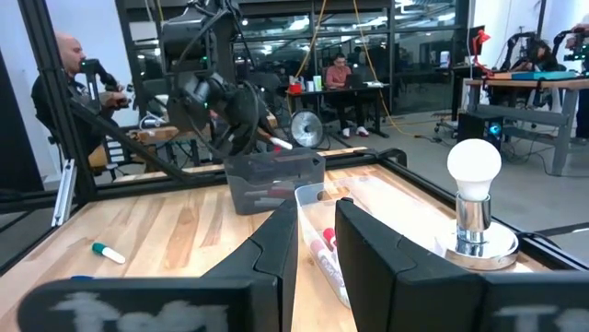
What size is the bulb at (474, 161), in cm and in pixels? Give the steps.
Real size ≈ 7.5 cm
Edges: (474, 139), (474, 200)
Apparent size = 200 − 139 = 61 px
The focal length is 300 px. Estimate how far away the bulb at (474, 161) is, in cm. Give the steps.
Distance from the camera = focal length × real size ÷ apparent size = 300 × 7.5 ÷ 61 = 36.9 cm
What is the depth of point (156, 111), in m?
1.860
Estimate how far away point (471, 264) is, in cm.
36.6
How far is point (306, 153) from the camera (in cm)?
56.3
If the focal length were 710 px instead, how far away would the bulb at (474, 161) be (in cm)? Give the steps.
Distance from the camera = focal length × real size ÷ apparent size = 710 × 7.5 ÷ 61 = 87.3 cm
